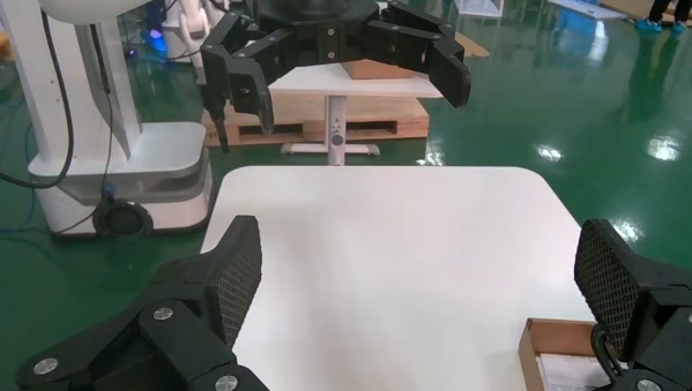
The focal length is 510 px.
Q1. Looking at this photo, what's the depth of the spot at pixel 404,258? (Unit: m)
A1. 0.656 metres.

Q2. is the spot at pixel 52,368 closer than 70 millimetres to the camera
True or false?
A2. false

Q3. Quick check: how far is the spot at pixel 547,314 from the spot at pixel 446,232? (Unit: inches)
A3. Best guess: 7.3 inches.

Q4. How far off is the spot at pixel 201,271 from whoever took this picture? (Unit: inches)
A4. 4.7 inches, roughly.

